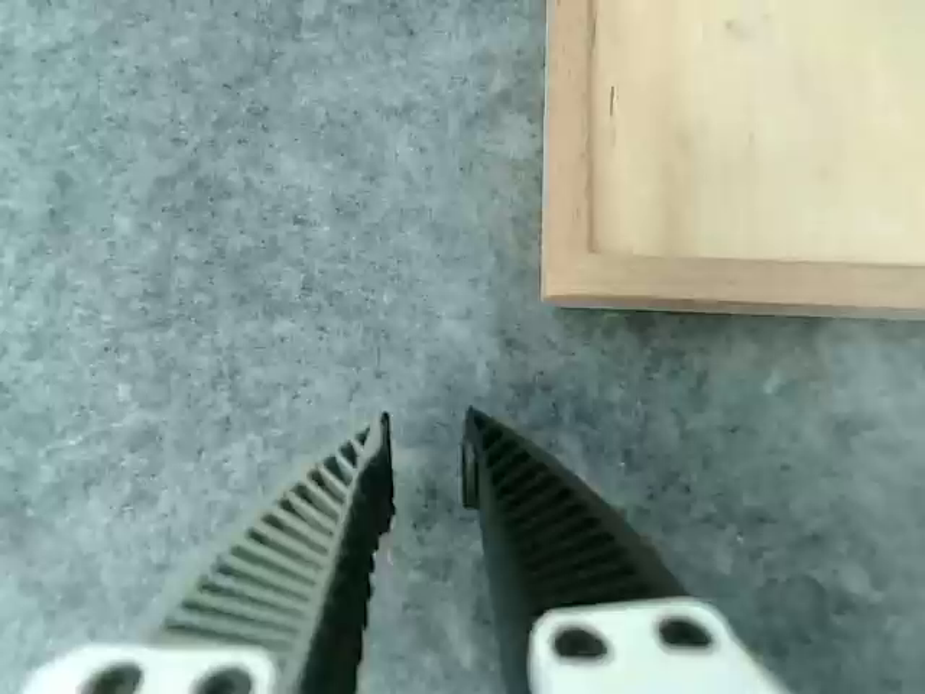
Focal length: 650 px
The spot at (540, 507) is four centimetres above the work surface.
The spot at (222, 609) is six centimetres above the work surface.
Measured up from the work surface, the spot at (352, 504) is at five centimetres.
